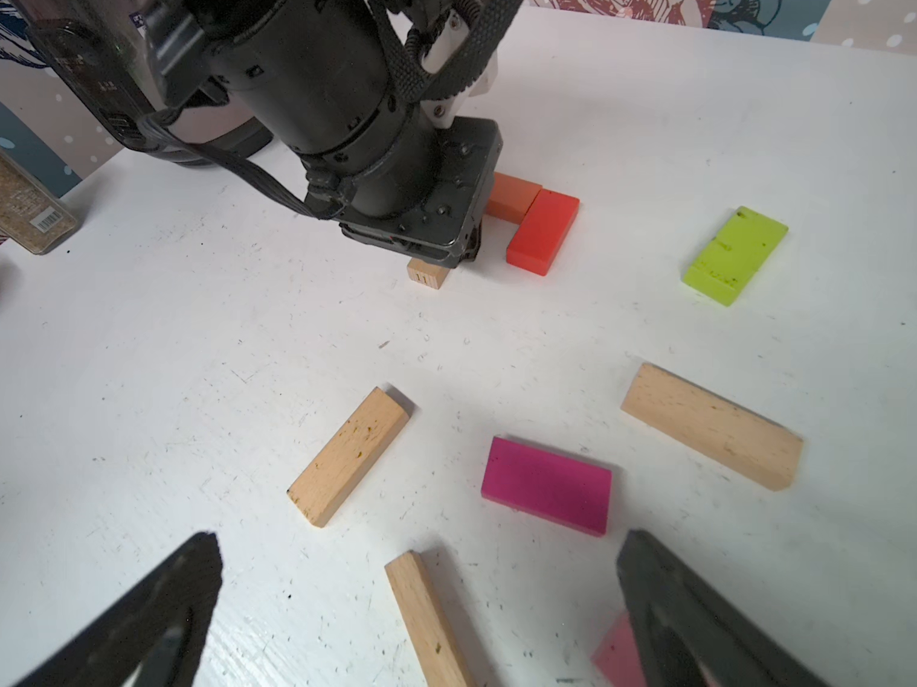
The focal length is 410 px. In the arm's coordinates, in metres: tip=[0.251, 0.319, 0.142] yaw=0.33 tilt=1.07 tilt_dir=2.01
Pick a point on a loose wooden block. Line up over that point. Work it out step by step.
Loose wooden block: pixel (427, 616)
Spot straight below the gripper: (473, 588)
Offset right in the picture ~ -0.019 m
Offset up in the picture ~ -0.012 m
Picture right, in the arm's axes = (cos(yaw), sin(yaw)) = (cos(0.33), sin(0.33)) = (0.946, 0.324)
Picture up, in the arm's axes = (-sin(yaw), cos(yaw)) = (-0.324, 0.946)
Move = offset right * picture right + offset up * picture up = -0.019 * (0.946, 0.324) + (-0.012) * (-0.324, 0.946) = (-0.014, -0.018) m
Goal = tip + move = (0.251, 0.319) + (-0.014, -0.018) = (0.237, 0.301) m
Distance to move = sqrt((-0.014)**2 + (-0.018)**2) = 0.023 m
Lined up already (within 0.02 m)? 0.023 >= 0.02, so no
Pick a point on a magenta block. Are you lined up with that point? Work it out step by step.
Magenta block: pixel (547, 483)
Spot straight below the gripper: (473, 588)
Offset right in the picture ~ 0.041 m
Offset up in the picture ~ 0.041 m
Picture right, in the arm's axes = (cos(yaw), sin(yaw)) = (cos(0.33), sin(0.33)) = (0.946, 0.324)
Picture up, in the arm's axes = (-sin(yaw), cos(yaw)) = (-0.324, 0.946)
Move = offset right * picture right + offset up * picture up = 0.041 * (0.946, 0.324) + 0.041 * (-0.324, 0.946) = (0.026, 0.052) m
Goal = tip + move = (0.251, 0.319) + (0.026, 0.052) = (0.277, 0.371) m
Distance to move = sqrt(0.026**2 + 0.052**2) = 0.058 m
Lined up (within 0.02 m)? 0.058 >= 0.02, so no
